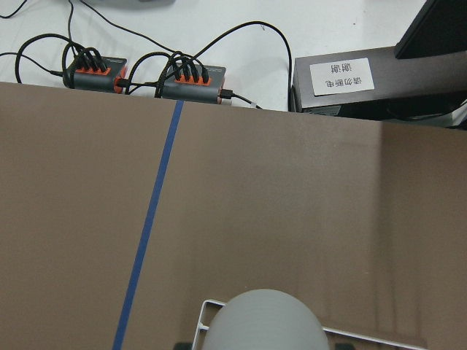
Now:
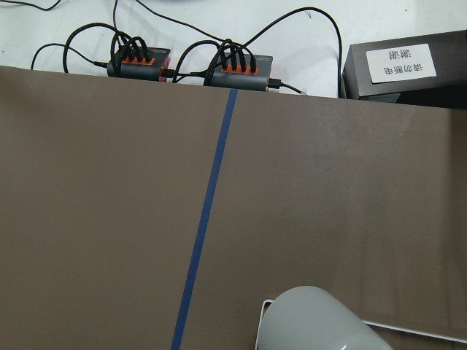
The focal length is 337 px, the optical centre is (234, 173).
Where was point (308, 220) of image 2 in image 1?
[246, 228]
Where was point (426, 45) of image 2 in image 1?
[366, 59]
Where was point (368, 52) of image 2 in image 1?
[311, 66]
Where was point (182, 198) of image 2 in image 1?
[126, 208]
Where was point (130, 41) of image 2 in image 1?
[84, 51]
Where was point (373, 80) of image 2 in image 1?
[316, 93]
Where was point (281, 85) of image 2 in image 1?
[232, 96]
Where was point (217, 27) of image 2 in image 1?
[174, 37]
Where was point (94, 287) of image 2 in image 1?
[38, 297]
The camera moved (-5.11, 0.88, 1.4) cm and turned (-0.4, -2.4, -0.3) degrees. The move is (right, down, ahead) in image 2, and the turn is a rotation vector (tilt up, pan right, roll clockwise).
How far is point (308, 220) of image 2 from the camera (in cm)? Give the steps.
Same point in image 1: (246, 228)
Lens distortion: small
With the camera's turn undone = (246, 228) rotated by (0.4, 2.4, 0.3) degrees = (260, 226)
Parallax in x = 260 − 308 = -48 px
Pixels from centre = 260 − 234 = 26 px
Depth = (focal length × move right − pixels from centre × move ahead) / parallax = (337 × (-5.11) − 26 × 1.4) / (-48) = (-1722.07 − 36.4) / (-48) = -1758.47 / (-48) = 36.6 cm
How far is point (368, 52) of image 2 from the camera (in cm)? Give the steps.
Same point in image 1: (311, 66)
Lens distortion: small
With the camera's turn undone = (311, 66) rotated by (0.4, 2.4, 0.3) degrees = (327, 63)
Parallax in x = 327 − 368 = -41 px
Pixels from centre = 327 − 234 = 93 px
Depth = (focal length × move right − pixels from centre × move ahead) / parallax = (337 × (-5.11) − 93 × 1.4) / (-41) = (-1722.07 − 130.2) / (-41) = -1852.27 / (-41) = 45.2 cm
